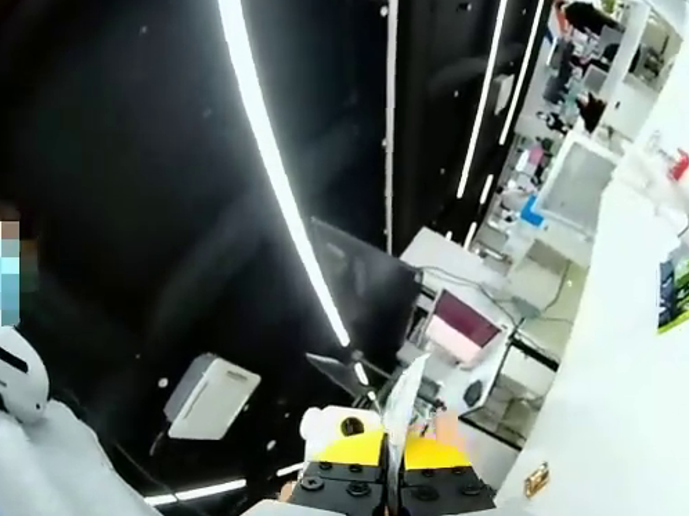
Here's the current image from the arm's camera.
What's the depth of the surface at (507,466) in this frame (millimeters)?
1267
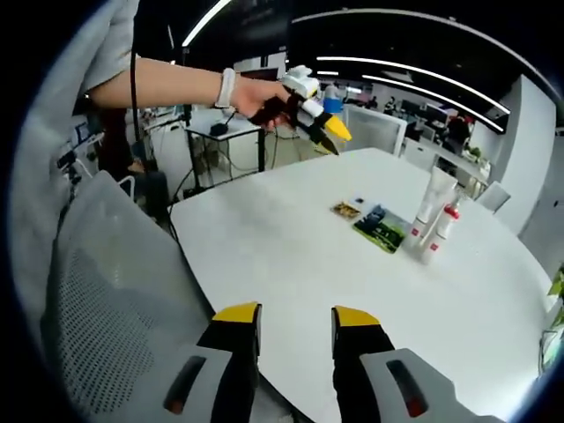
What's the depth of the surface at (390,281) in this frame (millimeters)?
295
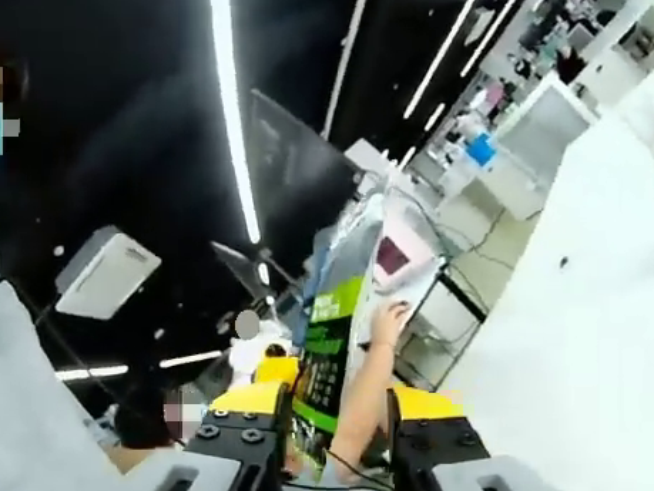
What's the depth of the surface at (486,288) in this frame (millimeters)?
2441
